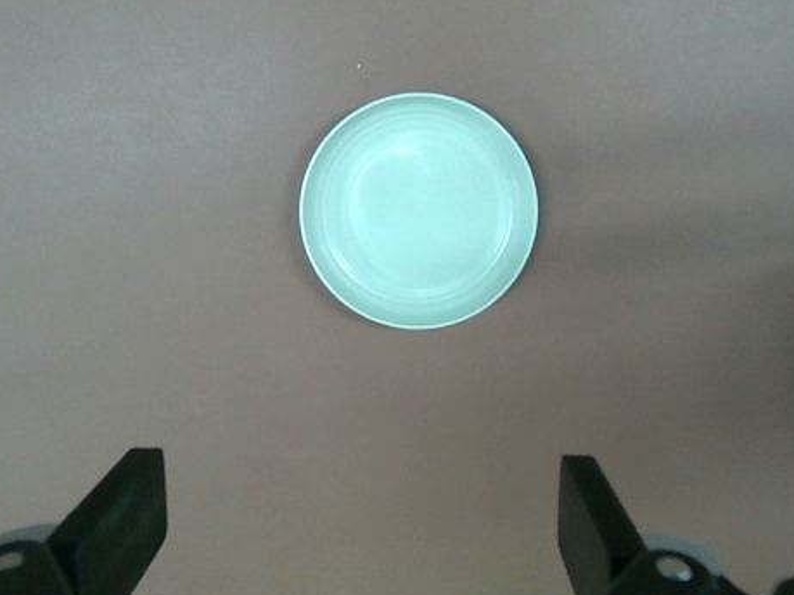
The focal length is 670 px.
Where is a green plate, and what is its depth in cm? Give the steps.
Pixel: (421, 196)
Edges: (300, 211), (537, 211)
Span in pixels = 537 − 300 = 237 px
Real span ≈ 18.6 cm
Distance from the camera = focal length × real span / span in pixels = 670 × 18.6 / 237 = 52.6 cm
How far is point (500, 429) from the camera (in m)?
0.571
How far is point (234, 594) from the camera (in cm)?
59.9
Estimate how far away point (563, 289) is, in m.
0.549
